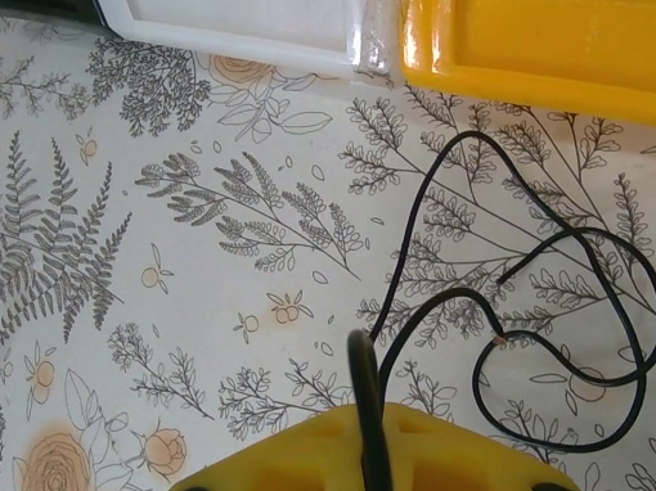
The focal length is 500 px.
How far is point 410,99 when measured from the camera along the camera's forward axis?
166 mm

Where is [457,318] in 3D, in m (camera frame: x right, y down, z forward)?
(0.039, 0.022, 0.148)

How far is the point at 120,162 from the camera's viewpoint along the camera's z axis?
0.730 ft

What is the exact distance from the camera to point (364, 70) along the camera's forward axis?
136 millimetres

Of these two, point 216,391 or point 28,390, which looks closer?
point 216,391

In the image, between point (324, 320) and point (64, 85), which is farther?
point (64, 85)

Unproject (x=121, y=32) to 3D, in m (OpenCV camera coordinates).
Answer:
(-0.076, -0.078, 0.187)

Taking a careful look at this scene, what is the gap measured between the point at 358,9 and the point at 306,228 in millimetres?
75

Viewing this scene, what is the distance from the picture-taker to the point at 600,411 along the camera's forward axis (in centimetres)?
12.7

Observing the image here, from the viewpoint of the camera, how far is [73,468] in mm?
205

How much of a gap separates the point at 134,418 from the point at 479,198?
15.0cm

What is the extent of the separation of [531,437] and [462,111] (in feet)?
0.33

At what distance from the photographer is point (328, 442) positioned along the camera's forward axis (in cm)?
7.6

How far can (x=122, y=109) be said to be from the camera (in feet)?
0.75

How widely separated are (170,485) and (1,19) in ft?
0.86

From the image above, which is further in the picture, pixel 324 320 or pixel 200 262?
pixel 200 262

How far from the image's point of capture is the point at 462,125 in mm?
156

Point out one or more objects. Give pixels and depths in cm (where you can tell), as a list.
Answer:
- black cable (359, 361)
- yellow bin (565, 45): 10.7 cm
